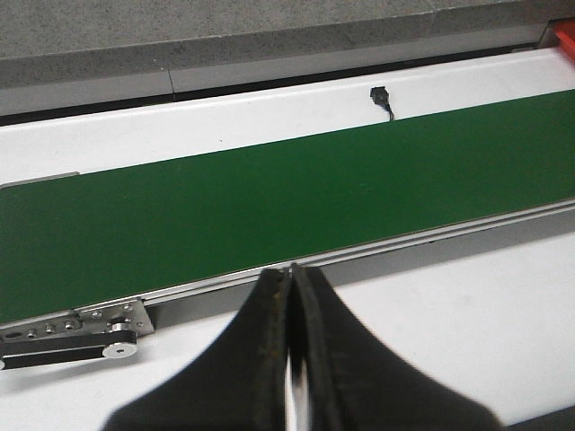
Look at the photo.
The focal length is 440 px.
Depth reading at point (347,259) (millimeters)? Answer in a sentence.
Point (347,259) sits 408 millimetres from the camera.

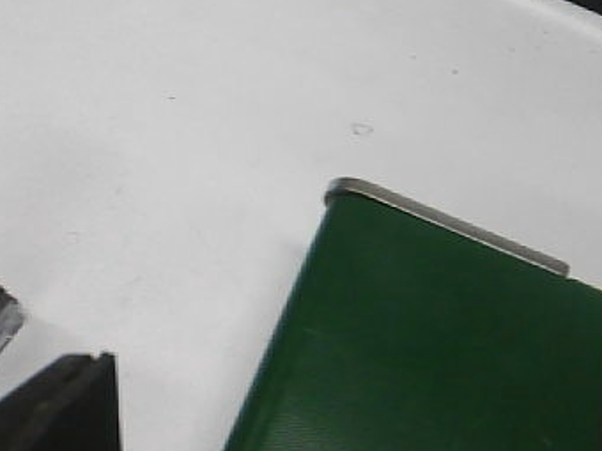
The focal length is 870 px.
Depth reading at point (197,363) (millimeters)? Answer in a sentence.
Point (197,363) sits 320 millimetres from the camera.

